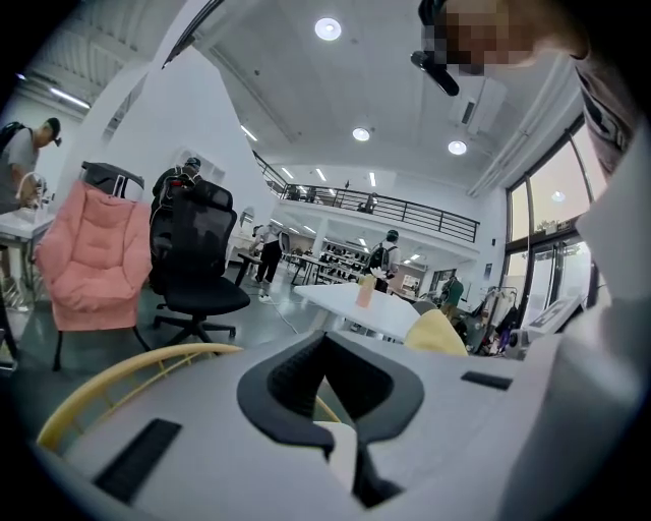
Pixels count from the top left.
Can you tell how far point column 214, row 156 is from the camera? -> ~2.21 m.
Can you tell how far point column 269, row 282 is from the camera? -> ~3.36 m.
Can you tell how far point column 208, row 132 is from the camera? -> ~1.90 m.
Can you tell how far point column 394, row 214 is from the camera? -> ~5.05 m.
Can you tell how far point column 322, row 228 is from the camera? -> ~5.69 m.
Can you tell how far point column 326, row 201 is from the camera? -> ~6.16 m.
